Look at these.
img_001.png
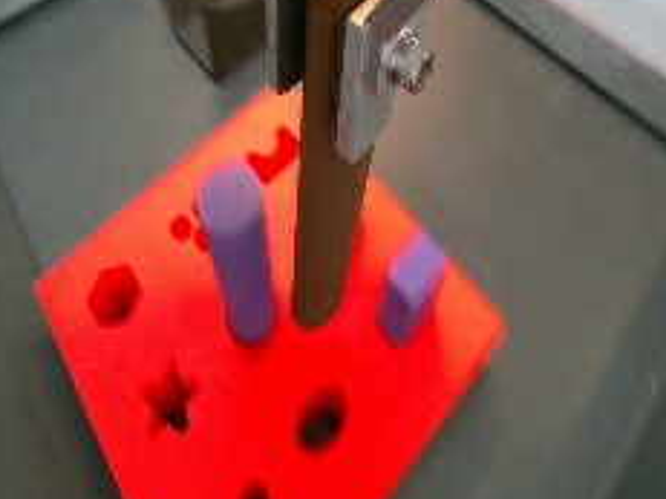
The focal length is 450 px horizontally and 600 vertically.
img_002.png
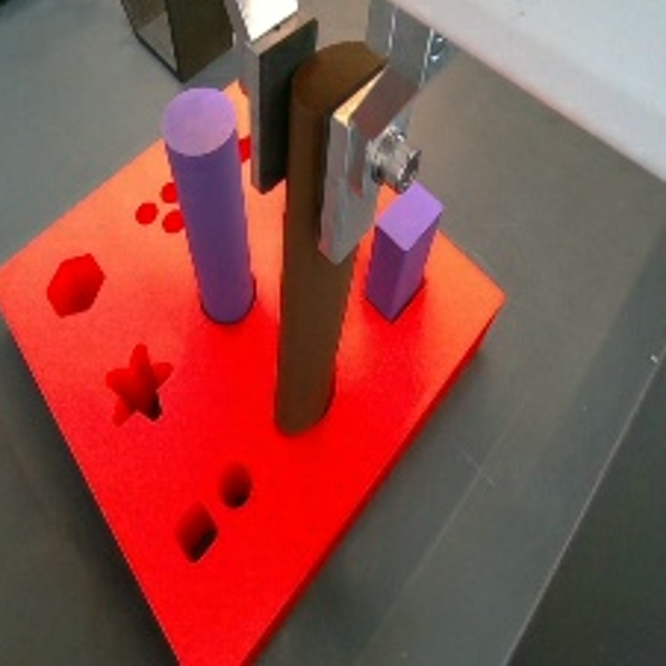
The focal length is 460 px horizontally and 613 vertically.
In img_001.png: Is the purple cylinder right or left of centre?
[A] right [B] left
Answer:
[B]
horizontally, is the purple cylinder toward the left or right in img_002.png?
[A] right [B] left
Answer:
[B]
